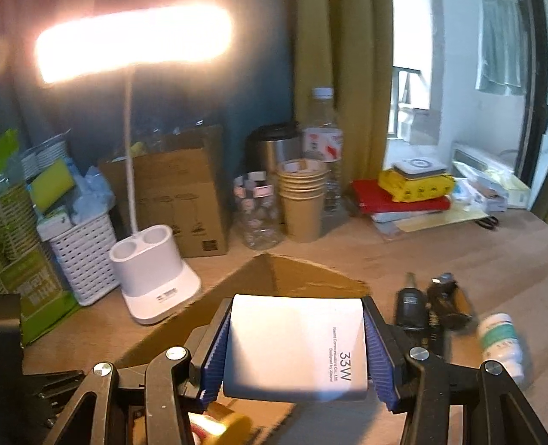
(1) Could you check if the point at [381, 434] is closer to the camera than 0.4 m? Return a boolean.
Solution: true
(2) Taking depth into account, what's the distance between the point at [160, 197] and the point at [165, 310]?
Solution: approx. 155 mm
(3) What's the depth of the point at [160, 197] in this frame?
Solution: approx. 349 mm
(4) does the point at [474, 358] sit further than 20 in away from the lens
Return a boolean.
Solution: false
